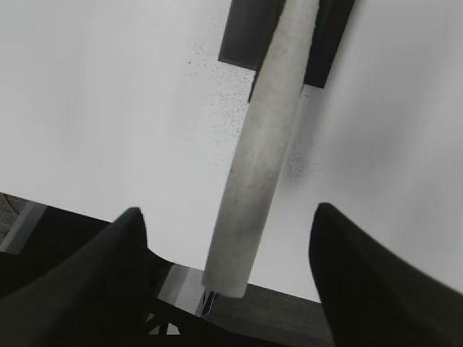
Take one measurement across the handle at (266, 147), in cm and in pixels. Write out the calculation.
Real span ≈ 1.8 cm
Edges: (239, 139), (285, 153)
Span in the image = √((285 - 239)² + (153 - 139)²) = 48 px
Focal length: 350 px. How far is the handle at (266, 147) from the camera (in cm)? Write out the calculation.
Distance from the camera = focal length × real span / span in the image = 350 × 1.8 / 48 = 13.1 cm
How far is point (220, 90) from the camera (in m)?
0.26
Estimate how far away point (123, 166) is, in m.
0.29
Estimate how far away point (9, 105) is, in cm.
28.3
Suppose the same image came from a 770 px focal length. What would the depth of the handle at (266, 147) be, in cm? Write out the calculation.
Distance from the camera = focal length × real span / span in the image = 770 × 1.8 / 48 = 28.9 cm
